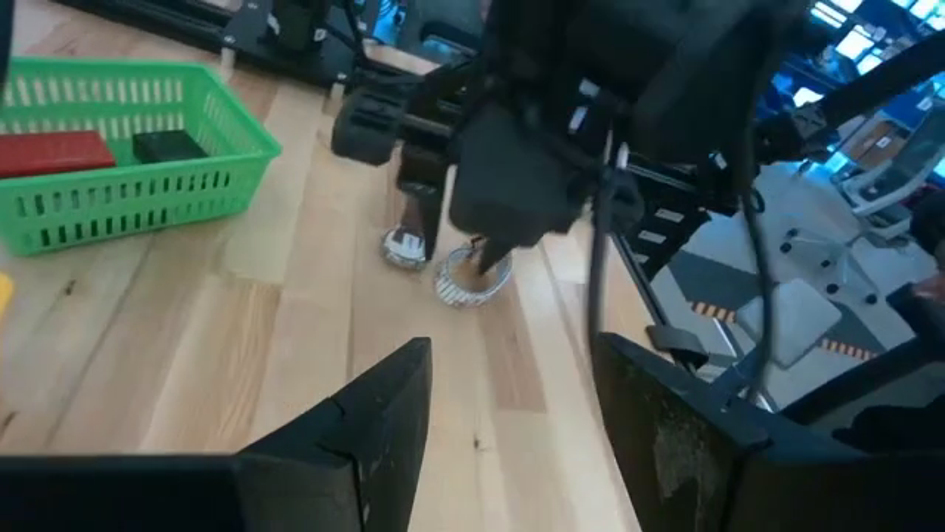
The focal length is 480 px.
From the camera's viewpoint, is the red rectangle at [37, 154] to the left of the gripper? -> Yes.
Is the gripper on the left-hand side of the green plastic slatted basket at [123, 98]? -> No.
